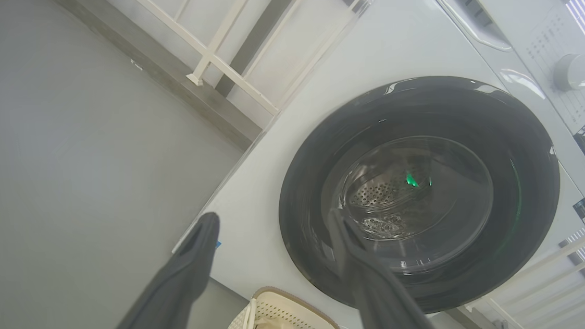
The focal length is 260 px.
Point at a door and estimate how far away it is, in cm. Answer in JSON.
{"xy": [312, 208], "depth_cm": 49.2}
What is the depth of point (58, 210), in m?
0.526
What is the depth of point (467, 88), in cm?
36.1
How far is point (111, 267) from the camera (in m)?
0.520
